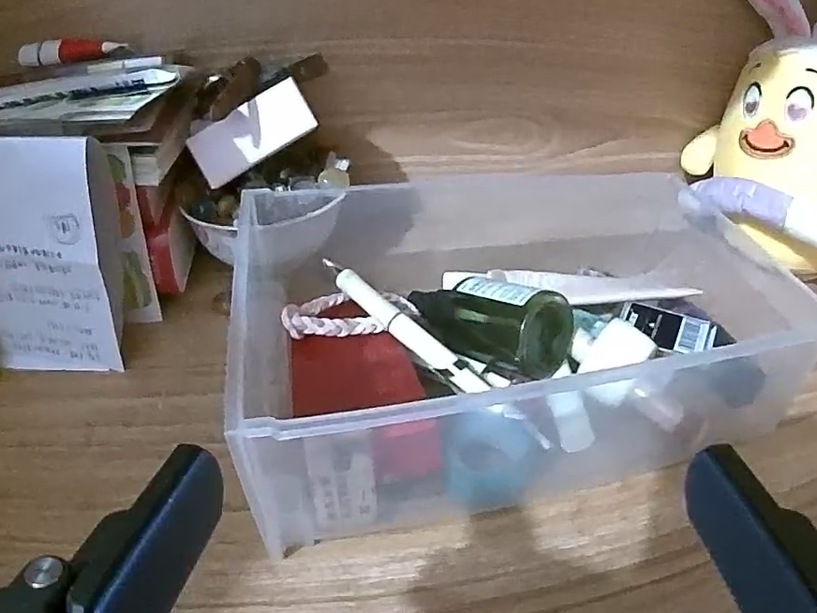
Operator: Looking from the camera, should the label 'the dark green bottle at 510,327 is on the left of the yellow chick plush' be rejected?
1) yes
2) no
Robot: 2
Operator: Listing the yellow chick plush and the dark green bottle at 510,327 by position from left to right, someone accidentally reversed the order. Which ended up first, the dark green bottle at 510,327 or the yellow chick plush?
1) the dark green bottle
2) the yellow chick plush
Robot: 2
